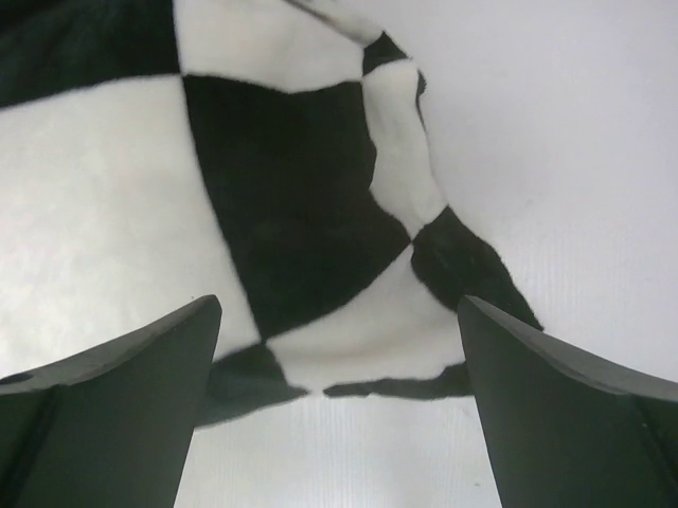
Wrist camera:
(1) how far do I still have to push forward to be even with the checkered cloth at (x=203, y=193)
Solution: 0.087 metres
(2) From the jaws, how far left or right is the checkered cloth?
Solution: left by 0.072 metres
